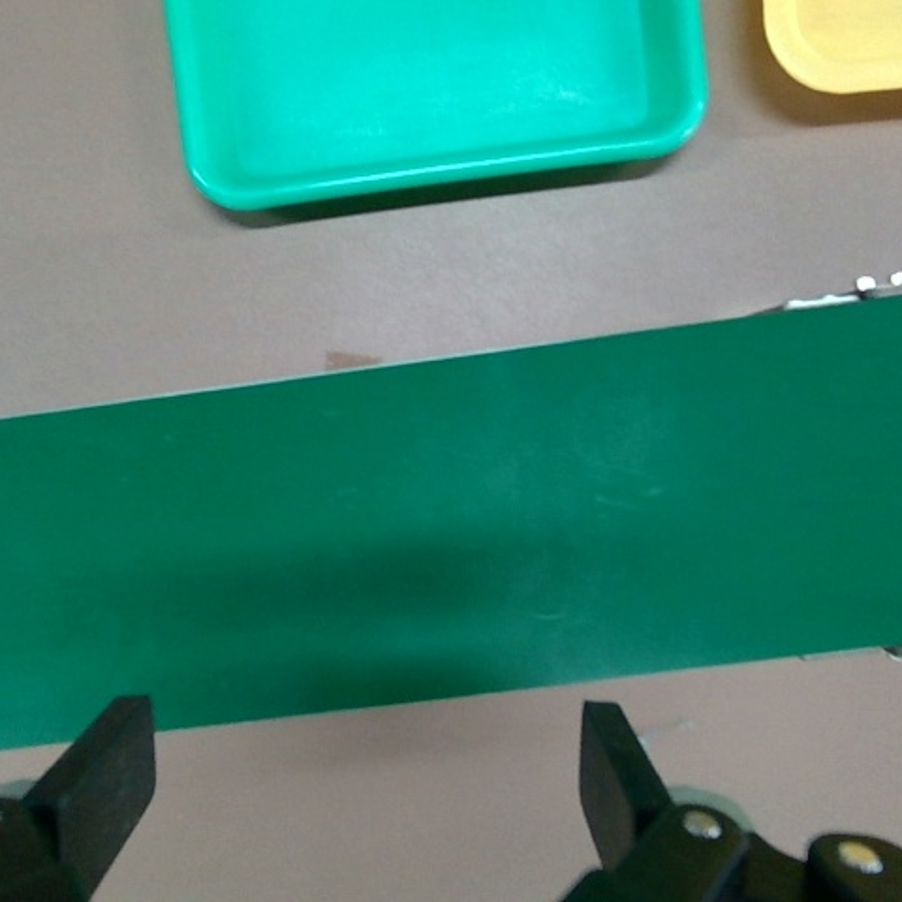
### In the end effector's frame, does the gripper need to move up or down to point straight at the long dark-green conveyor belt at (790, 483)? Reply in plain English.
Go up.

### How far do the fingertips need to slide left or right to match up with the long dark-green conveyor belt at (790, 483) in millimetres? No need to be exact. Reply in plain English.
Should be 169 millimeters to the right.

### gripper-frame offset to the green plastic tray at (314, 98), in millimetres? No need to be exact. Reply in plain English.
It's 42 millimeters to the left, 216 millimeters up and 234 millimeters forward.

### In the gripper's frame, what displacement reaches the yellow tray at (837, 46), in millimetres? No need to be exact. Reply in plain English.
The hand-frame displacement from the fingertips to the yellow tray at (837, 46) is 221 millimeters to the right, 240 millimeters up and 224 millimeters forward.

